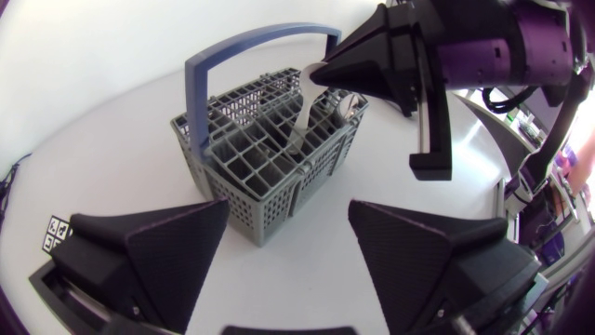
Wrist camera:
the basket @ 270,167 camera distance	184 millimeters
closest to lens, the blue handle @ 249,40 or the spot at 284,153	The blue handle @ 249,40
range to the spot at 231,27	589 millimeters
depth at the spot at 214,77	532 millimeters
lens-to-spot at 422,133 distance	87 millimeters
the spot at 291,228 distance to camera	265 millimeters
